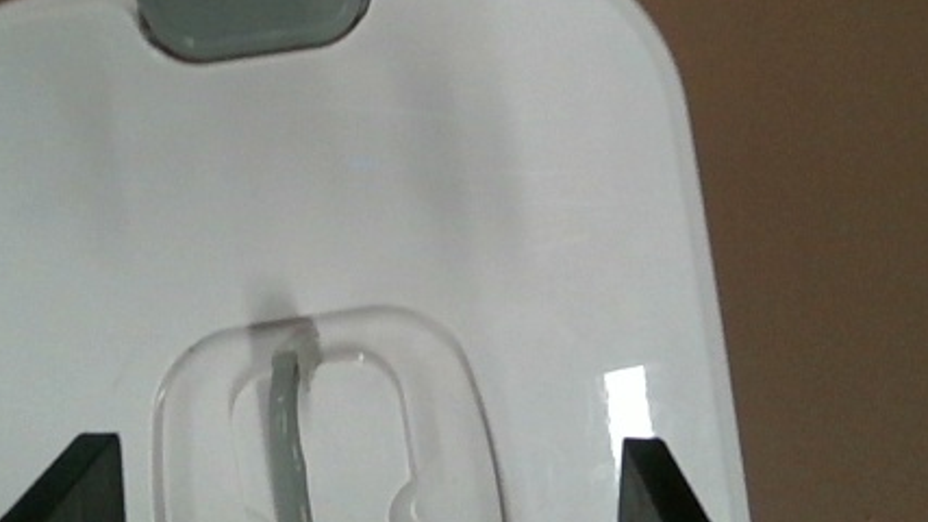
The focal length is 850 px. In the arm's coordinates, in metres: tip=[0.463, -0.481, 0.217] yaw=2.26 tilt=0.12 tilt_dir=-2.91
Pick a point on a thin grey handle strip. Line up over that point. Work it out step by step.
Thin grey handle strip: at (283, 431)
Going straight down, the gripper lands at: (374, 388)
Error right in the picture ≈ -0.026 m
Error up in the picture ≈ -0.011 m
Picture right, in the arm's axes = (cos(yaw), sin(yaw)) = (cos(2.26), sin(2.26)) = (-0.636, 0.772)
Picture up, in the arm's axes = (-sin(yaw), cos(yaw)) = (-0.772, -0.636)
Move = error right × picture right + error up × picture up = -0.026 × (-0.636, 0.772) + (-0.011) × (-0.772, -0.636) = (0.025, -0.013) m
Target = tip + move = (0.463, -0.481) + (0.025, -0.013) = (0.488, -0.494) m
Distance to move = √(0.025² + (-0.013)²) = 0.028 m
Already lined up (within 0.02 m)? 0.028 ≥ 0.02, so no
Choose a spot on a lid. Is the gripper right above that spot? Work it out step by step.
Lid: at (370, 283)
Going straight down, the gripper lands at: (374, 388)
Error right in the picture ≈ -0.001 m
Error up in the picture ≈ 0.030 m
Picture right, in the arm's axes = (cos(yaw), sin(yaw)) = (cos(2.26), sin(2.26)) = (-0.636, 0.772)
Picture up, in the arm's axes = (-sin(yaw), cos(yaw)) = (-0.772, -0.636)
Move = error right × picture right + error up × picture up = -0.001 × (-0.636, 0.772) + 0.030 × (-0.772, -0.636) = (-0.023, -0.020) m
Target = tip + move = (0.463, -0.481) + (-0.023, -0.020) = (0.440, -0.501) m
Distance to move = √((-0.023)² + (-0.020)²) = 0.030 m
Lined up (within 0.02 m)? 0.030 ≥ 0.02, so no
